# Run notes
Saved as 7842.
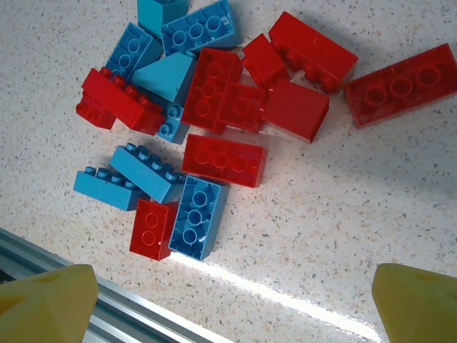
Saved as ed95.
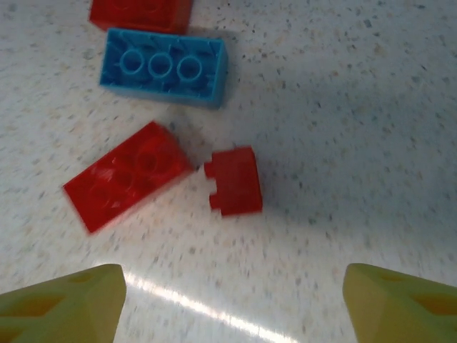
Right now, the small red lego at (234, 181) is 5.1cm from the gripper tips.
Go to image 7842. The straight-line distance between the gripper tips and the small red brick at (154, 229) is 16.1cm.
